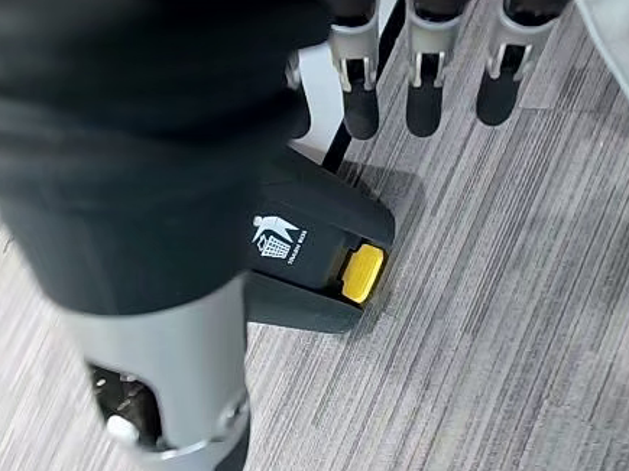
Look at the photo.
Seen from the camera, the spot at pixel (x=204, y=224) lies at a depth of 58 millimetres.
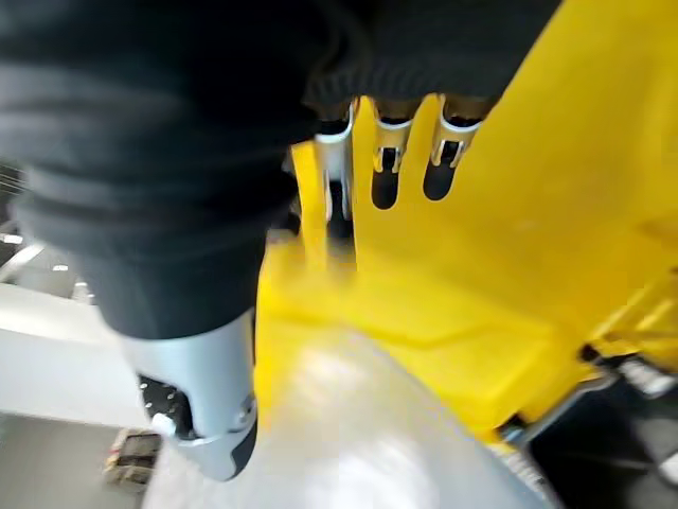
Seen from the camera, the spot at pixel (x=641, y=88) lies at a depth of 176 millimetres.
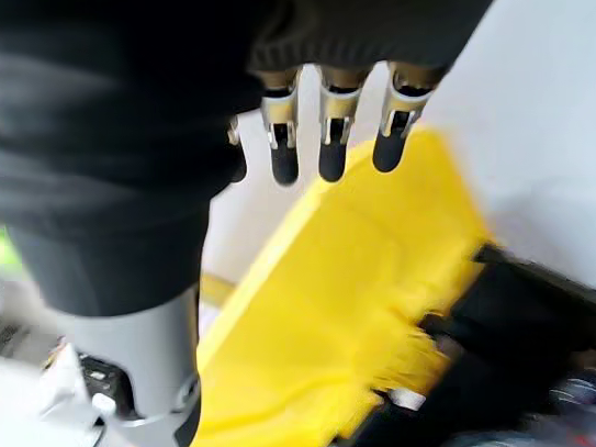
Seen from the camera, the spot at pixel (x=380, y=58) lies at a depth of 75 millimetres.
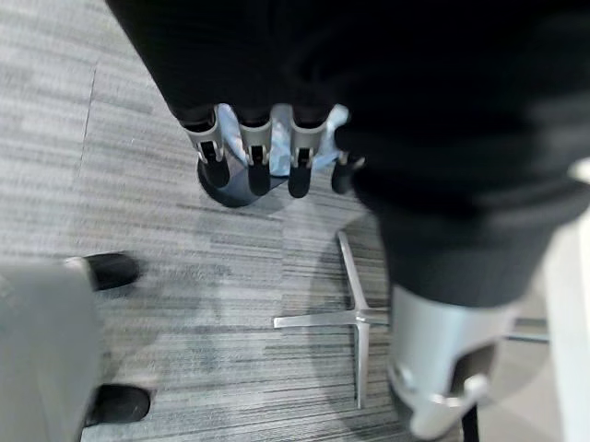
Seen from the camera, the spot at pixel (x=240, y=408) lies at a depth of 608 millimetres.
